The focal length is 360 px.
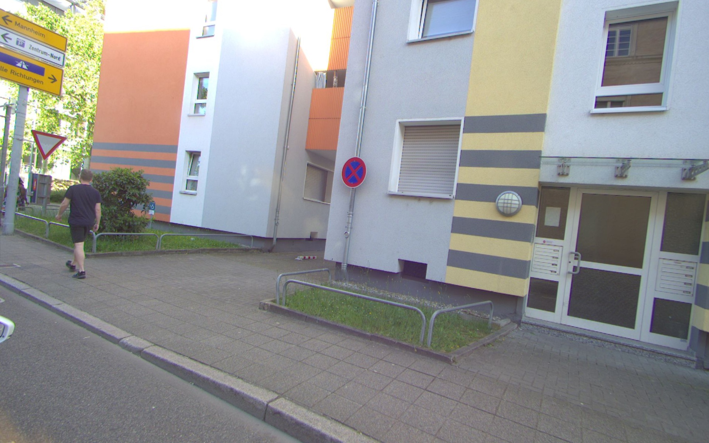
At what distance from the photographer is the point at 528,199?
5.70 m

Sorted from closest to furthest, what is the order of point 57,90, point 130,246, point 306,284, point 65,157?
point 306,284
point 130,246
point 57,90
point 65,157

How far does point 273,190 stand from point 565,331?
29.8ft

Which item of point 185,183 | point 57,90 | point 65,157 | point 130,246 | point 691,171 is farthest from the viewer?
point 65,157

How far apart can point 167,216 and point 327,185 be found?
248 inches

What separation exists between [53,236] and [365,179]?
8.29 metres

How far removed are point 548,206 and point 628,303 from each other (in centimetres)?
176

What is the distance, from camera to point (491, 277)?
19.5 ft

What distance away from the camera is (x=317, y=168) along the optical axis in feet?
48.4

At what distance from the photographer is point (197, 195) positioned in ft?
43.3

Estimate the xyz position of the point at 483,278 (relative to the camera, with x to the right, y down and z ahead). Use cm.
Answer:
(210, 75, 601)

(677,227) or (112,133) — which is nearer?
(677,227)

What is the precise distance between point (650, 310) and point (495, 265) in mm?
2168

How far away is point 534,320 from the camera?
19.3 ft

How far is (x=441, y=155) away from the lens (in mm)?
6752

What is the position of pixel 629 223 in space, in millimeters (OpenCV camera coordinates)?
(5217, -143, 6953)

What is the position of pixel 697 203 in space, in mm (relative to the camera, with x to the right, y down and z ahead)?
(4844, -376, 5165)

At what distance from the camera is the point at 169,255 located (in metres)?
9.31

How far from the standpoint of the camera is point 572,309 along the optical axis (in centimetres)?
574

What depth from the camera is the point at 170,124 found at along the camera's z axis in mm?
13913

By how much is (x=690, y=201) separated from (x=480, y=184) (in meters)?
2.90

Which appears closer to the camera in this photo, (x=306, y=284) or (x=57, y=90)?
(x=306, y=284)
